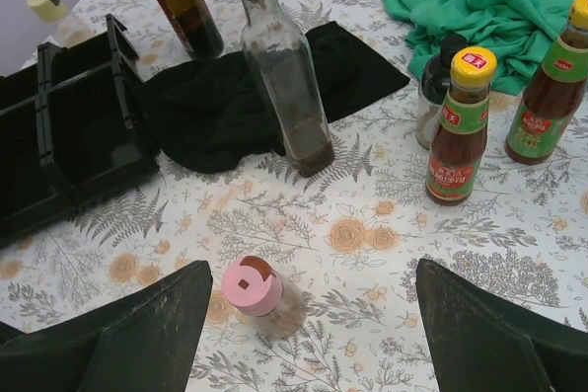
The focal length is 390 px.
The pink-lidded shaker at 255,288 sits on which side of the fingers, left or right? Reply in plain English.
In the photo, the pink-lidded shaker at 255,288 is found to the left of the gripper.
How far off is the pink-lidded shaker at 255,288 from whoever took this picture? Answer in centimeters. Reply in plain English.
The range from the camera to the pink-lidded shaker at 255,288 is 33.2 cm.
